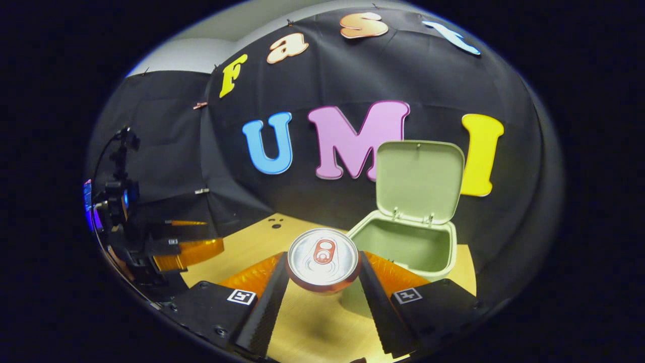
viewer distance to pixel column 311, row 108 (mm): 540
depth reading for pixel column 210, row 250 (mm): 173
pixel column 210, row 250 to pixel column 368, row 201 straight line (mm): 543
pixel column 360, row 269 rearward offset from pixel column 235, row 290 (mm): 54
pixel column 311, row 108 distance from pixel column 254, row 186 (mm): 571
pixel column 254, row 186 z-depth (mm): 855
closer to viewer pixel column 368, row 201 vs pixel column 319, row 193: pixel column 368, row 201
